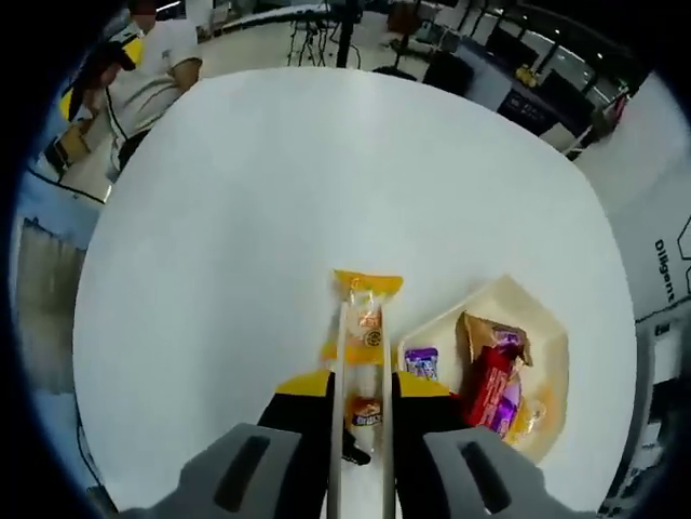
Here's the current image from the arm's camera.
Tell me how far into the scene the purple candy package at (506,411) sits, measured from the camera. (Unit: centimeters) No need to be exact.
13
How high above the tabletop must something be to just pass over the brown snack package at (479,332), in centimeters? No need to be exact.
3
